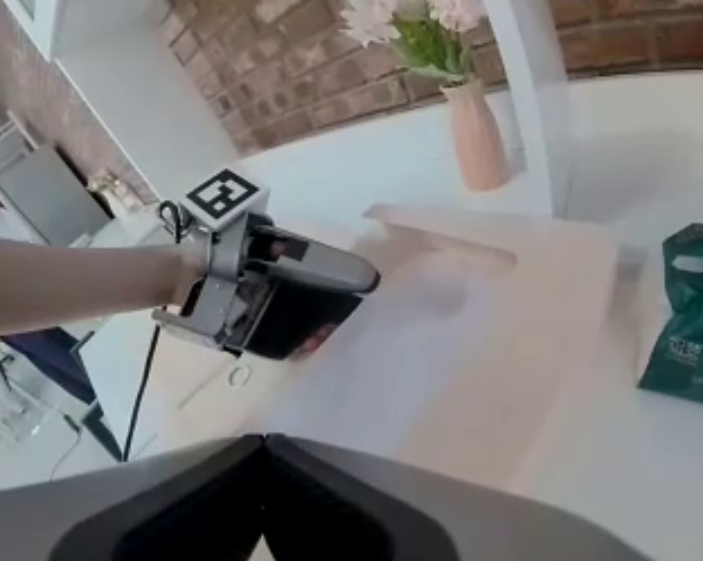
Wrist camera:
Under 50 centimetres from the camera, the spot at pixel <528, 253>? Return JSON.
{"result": true}
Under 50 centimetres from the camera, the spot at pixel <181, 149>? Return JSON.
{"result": false}
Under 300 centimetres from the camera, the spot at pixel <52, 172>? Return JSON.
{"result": true}
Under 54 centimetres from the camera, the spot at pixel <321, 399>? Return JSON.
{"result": true}
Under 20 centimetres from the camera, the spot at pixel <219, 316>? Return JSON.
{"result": false}
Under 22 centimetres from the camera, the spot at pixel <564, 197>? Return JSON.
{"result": false}
